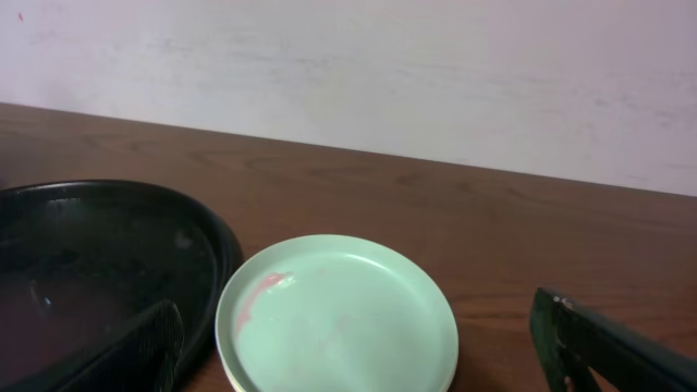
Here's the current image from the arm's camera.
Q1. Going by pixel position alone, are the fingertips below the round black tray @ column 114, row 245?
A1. Yes.

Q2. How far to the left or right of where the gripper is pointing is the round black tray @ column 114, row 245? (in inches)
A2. That's 9.4in to the left.

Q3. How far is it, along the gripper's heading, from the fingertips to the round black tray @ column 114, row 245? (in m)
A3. 0.232m or so.

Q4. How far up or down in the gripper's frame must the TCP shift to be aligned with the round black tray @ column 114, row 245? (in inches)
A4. It's 4.9in down in the gripper's frame.

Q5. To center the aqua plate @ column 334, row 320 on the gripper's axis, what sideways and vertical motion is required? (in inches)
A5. Go 0.4in to the left and 5.8in down.

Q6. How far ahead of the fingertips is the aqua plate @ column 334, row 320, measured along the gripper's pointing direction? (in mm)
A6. The aqua plate @ column 334, row 320 is 153mm ahead.

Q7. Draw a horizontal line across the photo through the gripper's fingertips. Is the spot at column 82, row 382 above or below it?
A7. In the photo, the spot at column 82, row 382 is below the gripper's fingertips.

